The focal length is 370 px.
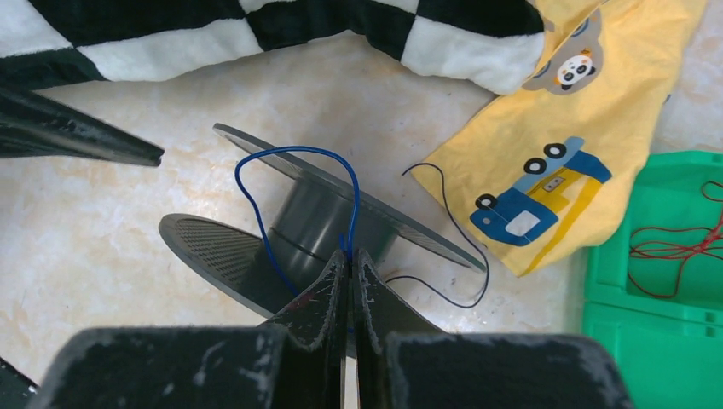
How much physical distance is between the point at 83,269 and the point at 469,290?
1.268ft

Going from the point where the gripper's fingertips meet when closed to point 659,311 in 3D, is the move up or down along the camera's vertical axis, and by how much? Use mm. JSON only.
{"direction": "down", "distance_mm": 55}

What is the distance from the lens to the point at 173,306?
14.25 inches

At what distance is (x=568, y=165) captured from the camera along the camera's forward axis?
1.004ft

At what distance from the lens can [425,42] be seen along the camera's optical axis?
0.299 metres

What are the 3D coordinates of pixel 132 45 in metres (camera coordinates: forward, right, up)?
(0.300, -0.189, 0.133)

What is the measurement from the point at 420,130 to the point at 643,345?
0.907ft

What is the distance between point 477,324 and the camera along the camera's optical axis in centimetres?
33.8

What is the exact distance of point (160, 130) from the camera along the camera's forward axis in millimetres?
382

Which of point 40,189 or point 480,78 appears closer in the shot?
point 480,78

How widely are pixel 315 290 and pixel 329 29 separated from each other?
289 millimetres

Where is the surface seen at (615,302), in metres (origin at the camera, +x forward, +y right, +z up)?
(0.287, 0.200, -0.075)

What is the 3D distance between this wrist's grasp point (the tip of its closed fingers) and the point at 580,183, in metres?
0.228

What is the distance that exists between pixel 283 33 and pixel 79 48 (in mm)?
169

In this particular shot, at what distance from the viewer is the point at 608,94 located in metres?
0.323

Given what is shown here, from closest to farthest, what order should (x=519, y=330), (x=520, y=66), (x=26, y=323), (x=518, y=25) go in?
(x=518, y=25), (x=520, y=66), (x=519, y=330), (x=26, y=323)

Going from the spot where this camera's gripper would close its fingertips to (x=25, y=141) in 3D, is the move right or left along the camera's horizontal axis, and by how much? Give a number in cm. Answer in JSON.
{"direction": "left", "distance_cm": 9.1}

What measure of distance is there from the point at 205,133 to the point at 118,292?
7.19 inches

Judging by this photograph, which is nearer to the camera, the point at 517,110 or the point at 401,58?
the point at 401,58

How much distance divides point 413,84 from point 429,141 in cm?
6.0

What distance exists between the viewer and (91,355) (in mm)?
32

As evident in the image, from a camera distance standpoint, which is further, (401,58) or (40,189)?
(40,189)

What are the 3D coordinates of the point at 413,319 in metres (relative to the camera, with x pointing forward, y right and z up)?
(0.082, 0.011, -0.025)

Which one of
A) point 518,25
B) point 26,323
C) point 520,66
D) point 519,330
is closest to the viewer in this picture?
point 518,25

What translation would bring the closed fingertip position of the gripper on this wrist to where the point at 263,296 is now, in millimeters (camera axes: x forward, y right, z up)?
(25, -42, -22)

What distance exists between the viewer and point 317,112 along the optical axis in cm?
37.1

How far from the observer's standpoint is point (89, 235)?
376 millimetres
